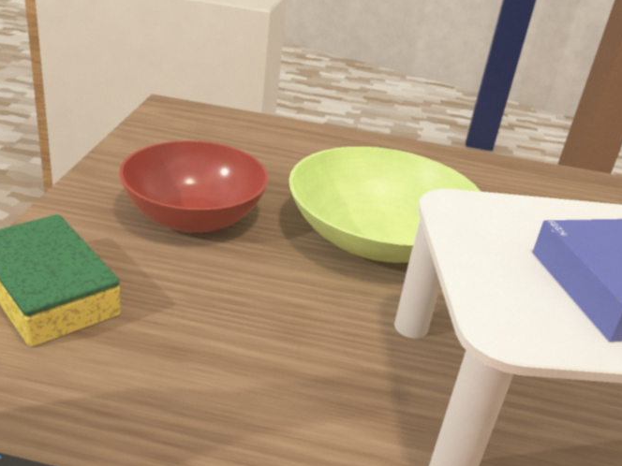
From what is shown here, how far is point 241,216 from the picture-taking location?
2.014 ft

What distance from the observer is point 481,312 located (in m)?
0.381

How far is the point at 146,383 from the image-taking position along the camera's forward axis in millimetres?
465

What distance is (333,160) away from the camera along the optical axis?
0.703 m

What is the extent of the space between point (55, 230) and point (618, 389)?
1.492 ft

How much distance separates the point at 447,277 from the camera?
1.333 ft

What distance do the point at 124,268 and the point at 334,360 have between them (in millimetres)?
198

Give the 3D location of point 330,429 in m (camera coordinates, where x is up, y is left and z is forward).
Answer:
(-0.130, -0.013, 0.451)

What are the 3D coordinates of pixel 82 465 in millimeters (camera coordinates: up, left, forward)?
(-139, 136, 403)

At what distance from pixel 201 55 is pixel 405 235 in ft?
3.074

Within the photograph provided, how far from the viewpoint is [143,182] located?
657mm

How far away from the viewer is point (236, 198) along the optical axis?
2.204 feet

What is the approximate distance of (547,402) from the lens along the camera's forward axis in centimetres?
49.7

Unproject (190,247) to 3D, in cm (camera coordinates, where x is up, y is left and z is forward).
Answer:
(-1.3, 10.8, 61.0)

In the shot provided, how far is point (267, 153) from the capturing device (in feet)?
2.590

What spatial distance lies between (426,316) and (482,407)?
16.3cm
